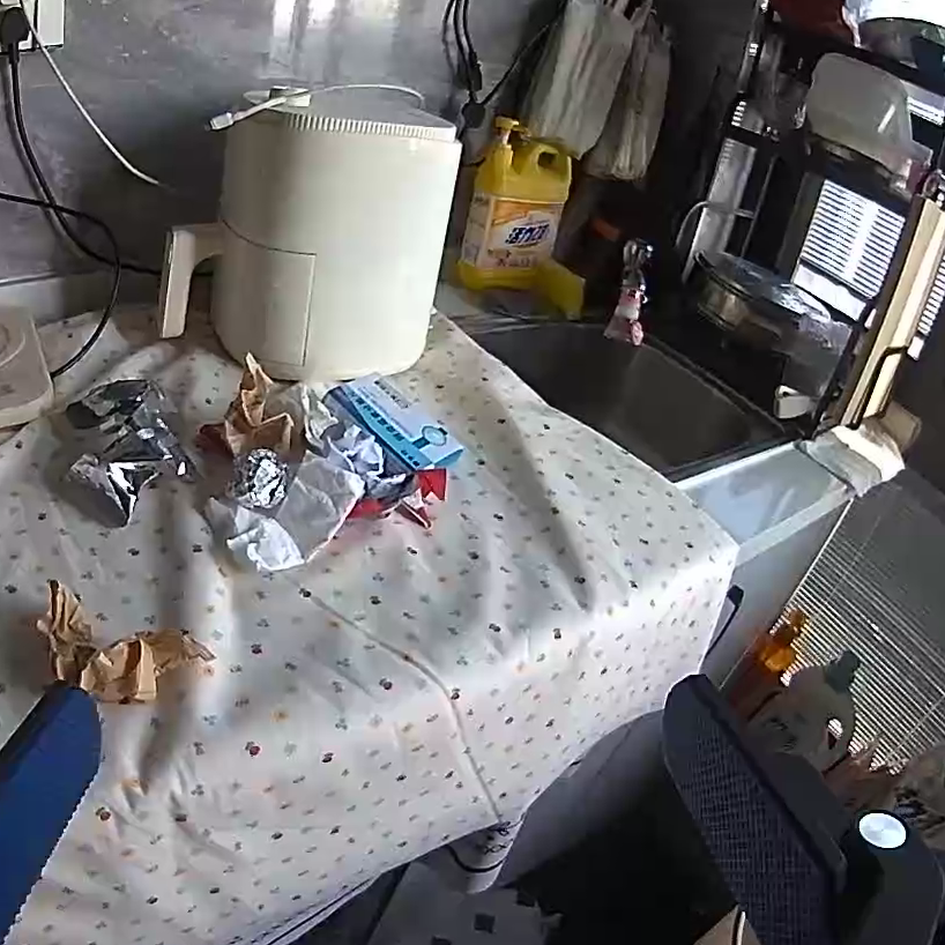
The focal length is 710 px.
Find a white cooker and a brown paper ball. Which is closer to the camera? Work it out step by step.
White cooker: pixel (337, 243), depth ≈ 58.9 cm
Brown paper ball: pixel (119, 649), depth ≈ 35.6 cm
Comparison: 35.6 < 58.9
Closer: brown paper ball
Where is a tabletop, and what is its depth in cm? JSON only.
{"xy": [495, 670], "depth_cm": 43.5}
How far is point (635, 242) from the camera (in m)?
0.890
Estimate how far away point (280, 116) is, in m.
0.531
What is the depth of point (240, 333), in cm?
65.7
